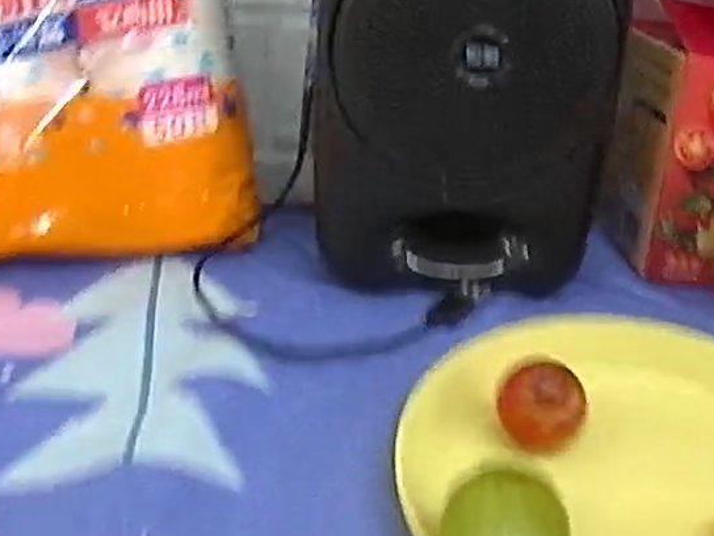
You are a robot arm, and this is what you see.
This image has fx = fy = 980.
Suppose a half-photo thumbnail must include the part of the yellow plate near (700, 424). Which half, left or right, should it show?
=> right
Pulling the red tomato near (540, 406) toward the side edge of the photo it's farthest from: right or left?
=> left
